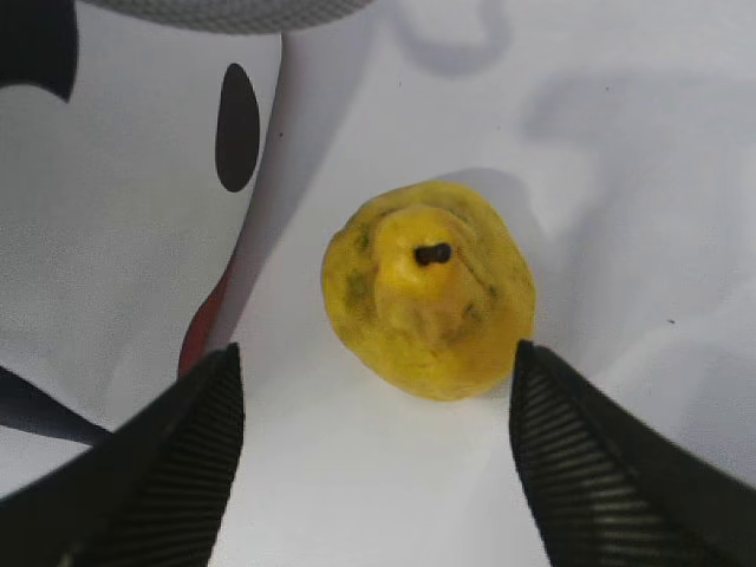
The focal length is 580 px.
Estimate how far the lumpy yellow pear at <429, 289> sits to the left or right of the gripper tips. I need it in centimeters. Right by 1.4 cm.
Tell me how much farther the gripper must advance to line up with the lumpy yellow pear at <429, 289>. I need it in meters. 0.028 m.
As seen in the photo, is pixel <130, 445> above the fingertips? No.
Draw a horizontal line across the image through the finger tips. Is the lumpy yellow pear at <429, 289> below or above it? Above.
